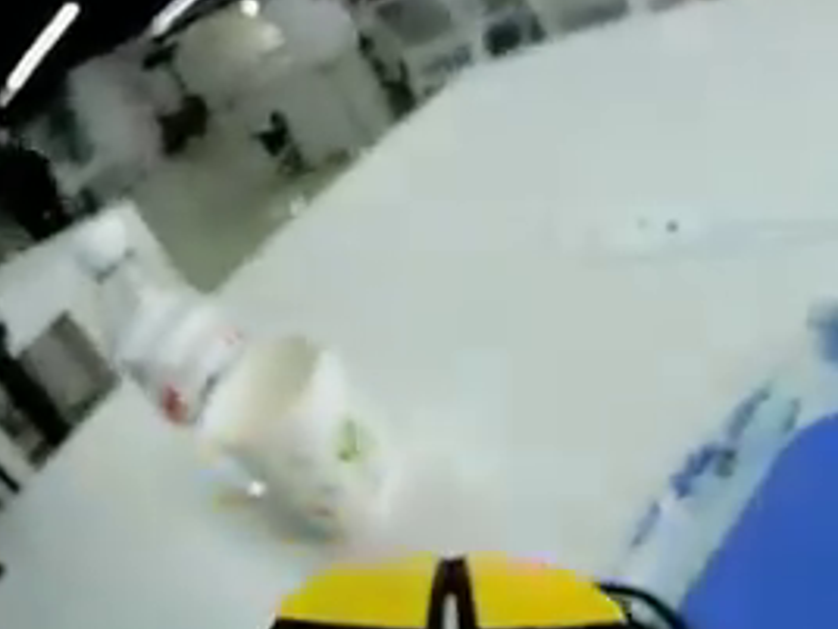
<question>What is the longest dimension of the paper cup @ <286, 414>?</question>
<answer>~10.0 centimetres</answer>
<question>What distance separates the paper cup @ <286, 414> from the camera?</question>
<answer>~26.0 centimetres</answer>
